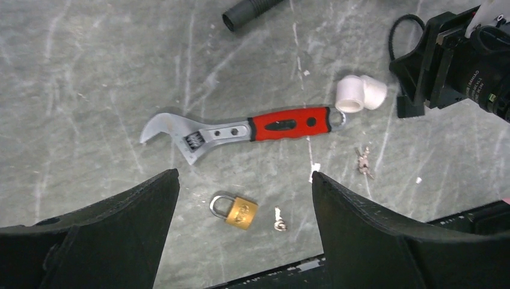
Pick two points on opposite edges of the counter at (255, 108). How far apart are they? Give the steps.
Real size ≈ 32.5 cm
Edges: (255, 20), (255, 272)
Size in pixels = 272 − 20 = 252 px
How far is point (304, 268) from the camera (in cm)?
37.0
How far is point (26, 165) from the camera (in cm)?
27.6
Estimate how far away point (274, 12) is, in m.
0.31
